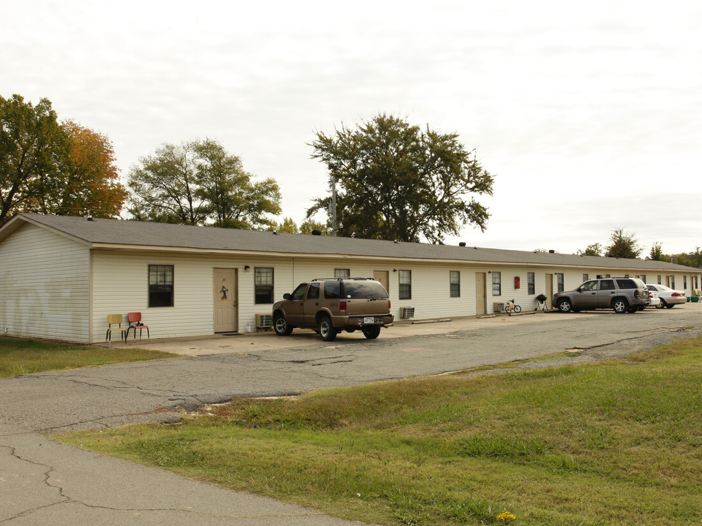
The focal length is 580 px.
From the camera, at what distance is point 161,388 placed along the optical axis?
969 centimetres

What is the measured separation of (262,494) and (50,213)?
41.1m

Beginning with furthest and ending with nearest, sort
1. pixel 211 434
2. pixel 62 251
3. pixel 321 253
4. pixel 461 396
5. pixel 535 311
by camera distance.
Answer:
pixel 535 311, pixel 321 253, pixel 62 251, pixel 461 396, pixel 211 434

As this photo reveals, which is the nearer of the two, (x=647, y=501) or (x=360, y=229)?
(x=647, y=501)

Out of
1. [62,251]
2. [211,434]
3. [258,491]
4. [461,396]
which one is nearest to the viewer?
[258,491]

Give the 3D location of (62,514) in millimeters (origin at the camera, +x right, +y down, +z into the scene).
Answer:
(-2091, 1825, 4148)

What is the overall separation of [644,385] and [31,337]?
18.5 meters

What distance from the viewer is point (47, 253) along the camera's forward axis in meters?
18.2

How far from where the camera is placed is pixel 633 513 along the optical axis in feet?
13.5

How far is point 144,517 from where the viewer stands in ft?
13.4

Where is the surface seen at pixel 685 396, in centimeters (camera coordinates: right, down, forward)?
(385, 153, 675)

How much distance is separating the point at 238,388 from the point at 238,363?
10.4 feet

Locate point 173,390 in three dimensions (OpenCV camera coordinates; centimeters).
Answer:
(-292, 210, 944)

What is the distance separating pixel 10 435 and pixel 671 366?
933cm

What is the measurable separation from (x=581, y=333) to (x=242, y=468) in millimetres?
15437

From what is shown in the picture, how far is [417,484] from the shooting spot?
4772 millimetres

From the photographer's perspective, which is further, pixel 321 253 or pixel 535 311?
pixel 535 311

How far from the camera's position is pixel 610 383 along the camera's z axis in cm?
799

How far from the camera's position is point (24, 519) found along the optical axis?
4.04 metres

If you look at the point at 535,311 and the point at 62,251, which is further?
the point at 535,311

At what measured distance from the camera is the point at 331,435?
22.1 feet

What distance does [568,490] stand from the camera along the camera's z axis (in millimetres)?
4599

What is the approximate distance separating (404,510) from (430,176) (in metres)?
47.3
